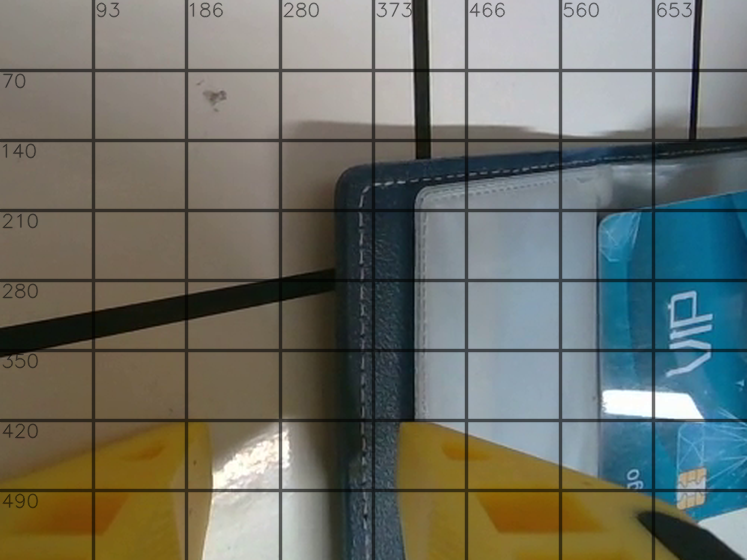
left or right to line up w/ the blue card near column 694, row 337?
Right
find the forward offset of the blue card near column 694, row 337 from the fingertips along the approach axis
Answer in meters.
About 0.043m
